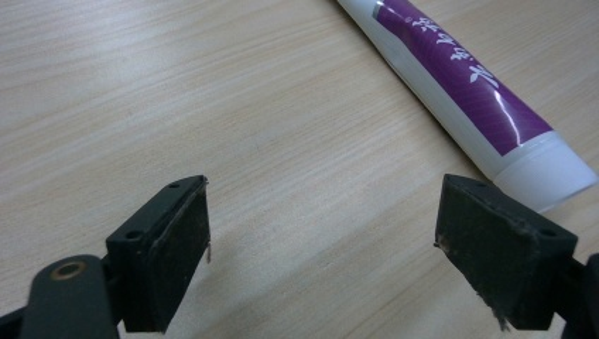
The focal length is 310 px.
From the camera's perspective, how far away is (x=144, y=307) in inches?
2.49

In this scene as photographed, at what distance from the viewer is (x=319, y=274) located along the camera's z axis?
0.379ft

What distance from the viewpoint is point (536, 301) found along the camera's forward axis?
0.063 metres

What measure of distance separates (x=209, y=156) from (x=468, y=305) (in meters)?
0.120

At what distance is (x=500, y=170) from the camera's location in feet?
0.404

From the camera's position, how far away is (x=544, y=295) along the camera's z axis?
6.2 cm

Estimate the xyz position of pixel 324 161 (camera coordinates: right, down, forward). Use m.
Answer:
(0.011, -0.004, 0.140)

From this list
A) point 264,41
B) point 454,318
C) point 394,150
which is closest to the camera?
point 454,318

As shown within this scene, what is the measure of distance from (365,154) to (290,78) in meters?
0.059

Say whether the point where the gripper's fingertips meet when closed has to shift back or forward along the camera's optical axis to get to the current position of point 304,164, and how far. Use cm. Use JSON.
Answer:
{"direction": "forward", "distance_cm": 2.5}

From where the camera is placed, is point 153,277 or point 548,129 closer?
point 153,277

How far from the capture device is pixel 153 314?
64 millimetres

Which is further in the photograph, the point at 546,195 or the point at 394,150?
the point at 394,150

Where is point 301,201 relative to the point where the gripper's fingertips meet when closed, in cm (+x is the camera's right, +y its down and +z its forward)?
(-0.9, 0.6, 1.6)

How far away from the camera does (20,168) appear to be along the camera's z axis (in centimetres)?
12.6

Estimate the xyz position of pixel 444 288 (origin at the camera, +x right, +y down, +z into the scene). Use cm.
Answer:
(5.5, 4.6, 11.7)

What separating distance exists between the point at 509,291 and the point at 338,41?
0.157 metres

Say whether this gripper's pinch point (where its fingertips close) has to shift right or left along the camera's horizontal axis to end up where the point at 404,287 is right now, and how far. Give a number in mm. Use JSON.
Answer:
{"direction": "right", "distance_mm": 30}

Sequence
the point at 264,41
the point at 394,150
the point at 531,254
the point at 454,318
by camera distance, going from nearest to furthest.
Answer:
the point at 531,254, the point at 454,318, the point at 394,150, the point at 264,41

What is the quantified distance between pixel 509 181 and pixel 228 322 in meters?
0.120

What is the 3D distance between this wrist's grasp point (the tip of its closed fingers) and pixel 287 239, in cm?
2.6

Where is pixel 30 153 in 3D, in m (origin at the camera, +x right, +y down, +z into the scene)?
(-0.115, -0.007, 0.130)

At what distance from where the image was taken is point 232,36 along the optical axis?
177mm

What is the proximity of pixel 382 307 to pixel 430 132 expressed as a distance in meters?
0.089

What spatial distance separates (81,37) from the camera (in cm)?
16.7

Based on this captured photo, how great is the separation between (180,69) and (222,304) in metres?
0.119

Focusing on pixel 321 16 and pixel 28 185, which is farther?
pixel 321 16
